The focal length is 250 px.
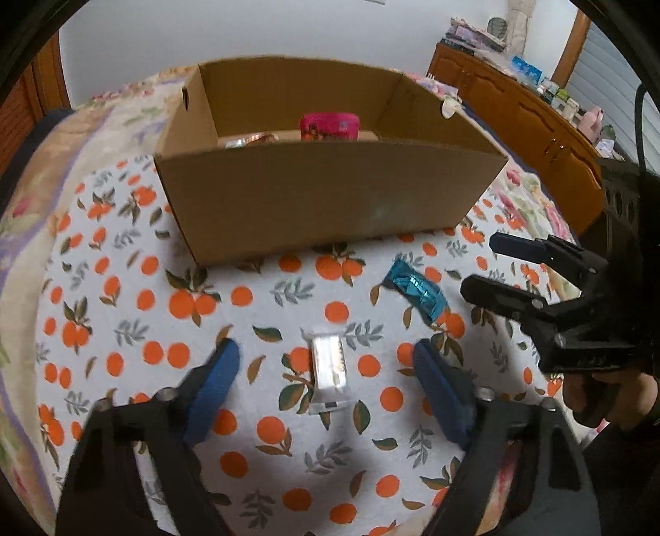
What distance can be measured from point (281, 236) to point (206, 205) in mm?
72

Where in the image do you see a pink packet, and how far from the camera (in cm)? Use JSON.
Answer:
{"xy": [328, 126], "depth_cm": 26.9}

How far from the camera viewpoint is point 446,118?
253mm

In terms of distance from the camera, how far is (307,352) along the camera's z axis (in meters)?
0.19

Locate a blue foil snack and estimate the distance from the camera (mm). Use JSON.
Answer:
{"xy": [417, 290], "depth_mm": 222}

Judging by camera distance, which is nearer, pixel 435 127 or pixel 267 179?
pixel 267 179

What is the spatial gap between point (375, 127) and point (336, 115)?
0.15m

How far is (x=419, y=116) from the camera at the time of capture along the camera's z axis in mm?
293

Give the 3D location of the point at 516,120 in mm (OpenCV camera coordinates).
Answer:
(1041, -850, 910)

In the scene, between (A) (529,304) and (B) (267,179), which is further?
(B) (267,179)

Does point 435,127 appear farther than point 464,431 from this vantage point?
Yes

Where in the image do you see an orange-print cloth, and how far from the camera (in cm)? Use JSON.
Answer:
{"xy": [123, 288], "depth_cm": 18.1}

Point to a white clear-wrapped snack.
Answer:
(328, 373)

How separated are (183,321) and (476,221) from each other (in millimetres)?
382

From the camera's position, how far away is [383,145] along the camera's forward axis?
14.4 centimetres

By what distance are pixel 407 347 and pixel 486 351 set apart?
9.8cm

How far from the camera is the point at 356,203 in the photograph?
0.638 ft

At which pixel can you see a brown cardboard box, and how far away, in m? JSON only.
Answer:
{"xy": [322, 198], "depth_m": 0.176}

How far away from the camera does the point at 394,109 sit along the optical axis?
331 mm

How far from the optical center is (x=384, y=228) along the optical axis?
0.804 feet

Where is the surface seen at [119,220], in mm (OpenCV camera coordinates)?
(-241, -62, 215)

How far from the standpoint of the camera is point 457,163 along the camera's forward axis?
181 millimetres
